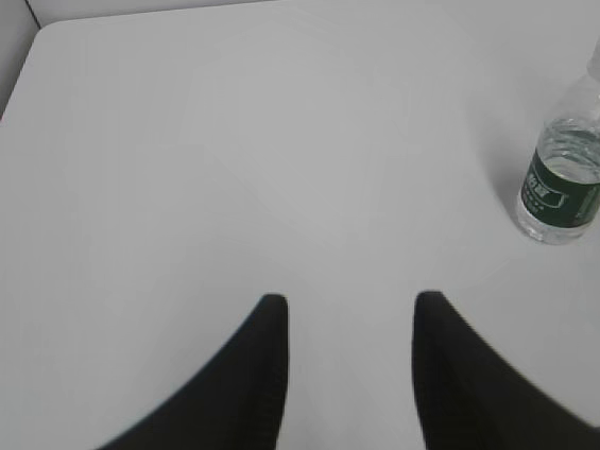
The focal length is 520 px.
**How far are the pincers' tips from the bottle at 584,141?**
I estimate 30.1 cm.

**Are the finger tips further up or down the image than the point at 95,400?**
The finger tips are further up in the image.

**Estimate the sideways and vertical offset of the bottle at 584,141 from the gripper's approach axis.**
Shift 16.5 cm to the right and 3.1 cm down.

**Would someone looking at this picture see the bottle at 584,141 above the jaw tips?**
Yes.

